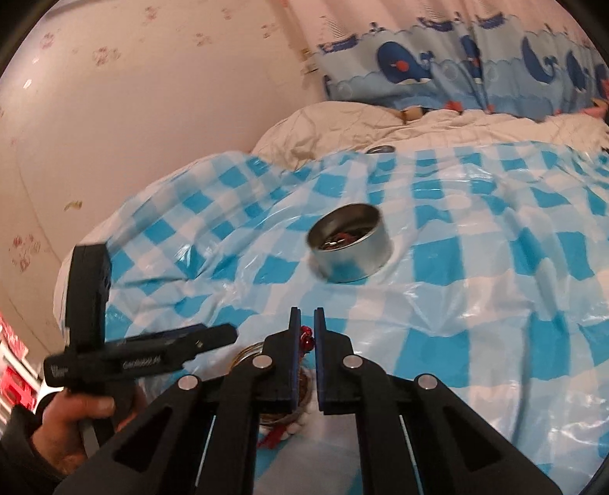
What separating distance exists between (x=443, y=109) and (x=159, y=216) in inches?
43.72

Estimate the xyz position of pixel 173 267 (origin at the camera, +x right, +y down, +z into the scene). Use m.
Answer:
(-0.238, 0.034, 0.385)

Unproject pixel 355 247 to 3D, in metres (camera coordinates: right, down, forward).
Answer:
(0.052, -0.001, 0.243)

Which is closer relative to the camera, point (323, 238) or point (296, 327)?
point (296, 327)

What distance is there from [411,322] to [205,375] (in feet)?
0.643

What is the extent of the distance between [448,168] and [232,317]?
45.4 centimetres

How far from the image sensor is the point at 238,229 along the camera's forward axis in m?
0.413

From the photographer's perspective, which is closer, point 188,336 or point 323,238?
point 188,336

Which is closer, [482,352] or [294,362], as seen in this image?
[294,362]

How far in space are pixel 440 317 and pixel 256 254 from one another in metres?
0.278

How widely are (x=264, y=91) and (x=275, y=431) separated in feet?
4.551

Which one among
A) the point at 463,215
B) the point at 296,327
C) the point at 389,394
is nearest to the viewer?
the point at 389,394

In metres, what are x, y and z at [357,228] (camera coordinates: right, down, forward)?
(0.072, -0.026, 0.320)

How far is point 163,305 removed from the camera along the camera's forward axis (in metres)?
0.312

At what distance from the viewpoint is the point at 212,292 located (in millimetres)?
329

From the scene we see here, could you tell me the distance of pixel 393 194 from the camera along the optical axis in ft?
1.343

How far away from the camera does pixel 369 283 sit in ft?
0.819

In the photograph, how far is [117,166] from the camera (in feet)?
2.016

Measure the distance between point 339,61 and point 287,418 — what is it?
1256mm

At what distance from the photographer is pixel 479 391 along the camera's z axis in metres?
0.098

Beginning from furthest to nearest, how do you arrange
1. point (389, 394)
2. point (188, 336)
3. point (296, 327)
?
point (188, 336)
point (296, 327)
point (389, 394)

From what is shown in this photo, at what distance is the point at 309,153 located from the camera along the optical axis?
85.4cm

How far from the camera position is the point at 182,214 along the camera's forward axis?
454 mm
